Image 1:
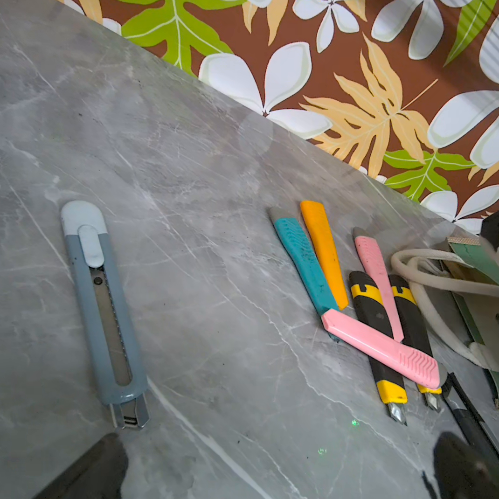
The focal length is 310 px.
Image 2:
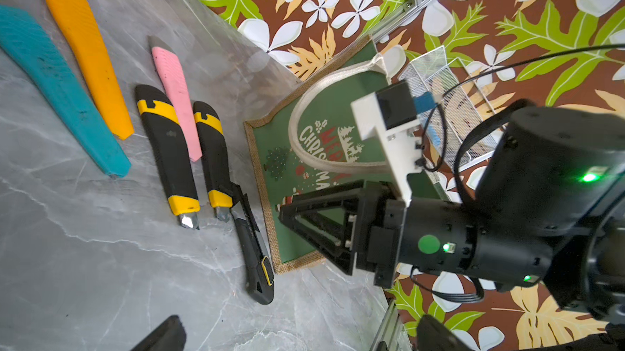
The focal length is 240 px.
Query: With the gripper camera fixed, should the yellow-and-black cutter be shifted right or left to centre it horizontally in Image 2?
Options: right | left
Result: right
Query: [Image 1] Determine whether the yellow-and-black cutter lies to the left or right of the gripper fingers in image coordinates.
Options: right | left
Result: right
